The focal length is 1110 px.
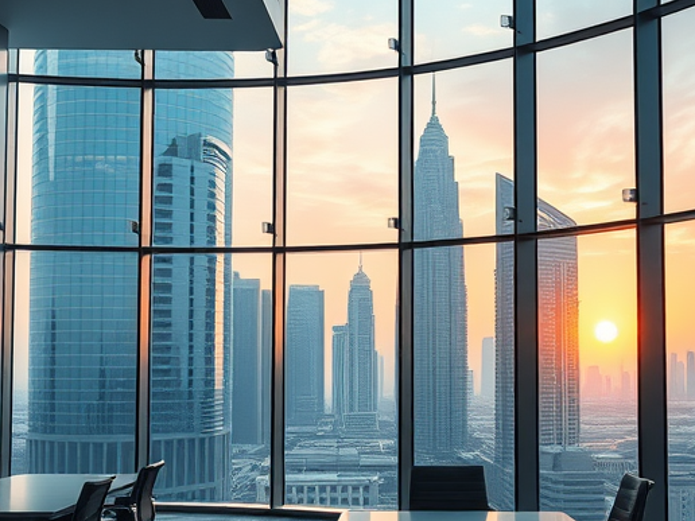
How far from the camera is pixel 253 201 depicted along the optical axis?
428 inches

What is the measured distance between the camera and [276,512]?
34.7 feet

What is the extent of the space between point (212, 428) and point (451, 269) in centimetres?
291

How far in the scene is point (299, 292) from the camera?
35.0 ft

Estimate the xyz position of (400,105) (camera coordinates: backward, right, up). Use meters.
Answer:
(-10.22, 0.49, 1.43)

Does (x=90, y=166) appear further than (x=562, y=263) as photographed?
Yes

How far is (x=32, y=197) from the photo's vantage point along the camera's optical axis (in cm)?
1125

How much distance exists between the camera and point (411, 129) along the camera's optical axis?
33.5ft

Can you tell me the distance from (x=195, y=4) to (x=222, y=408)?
13.7 feet

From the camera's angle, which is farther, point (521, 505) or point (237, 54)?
point (237, 54)

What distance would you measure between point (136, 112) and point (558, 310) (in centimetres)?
461

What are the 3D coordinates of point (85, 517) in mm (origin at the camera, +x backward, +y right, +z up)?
(-6552, -1496, -1475)

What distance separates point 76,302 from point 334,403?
109 inches

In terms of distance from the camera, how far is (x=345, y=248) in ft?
34.3

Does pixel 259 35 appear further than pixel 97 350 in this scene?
No

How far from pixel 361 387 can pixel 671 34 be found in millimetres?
4287

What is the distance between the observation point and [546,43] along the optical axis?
9151 mm

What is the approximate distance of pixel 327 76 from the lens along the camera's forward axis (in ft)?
34.5

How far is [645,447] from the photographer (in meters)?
8.26

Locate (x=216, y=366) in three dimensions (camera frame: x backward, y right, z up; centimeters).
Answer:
(-1094, -126, -103)

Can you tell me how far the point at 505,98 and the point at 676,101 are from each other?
5.89ft
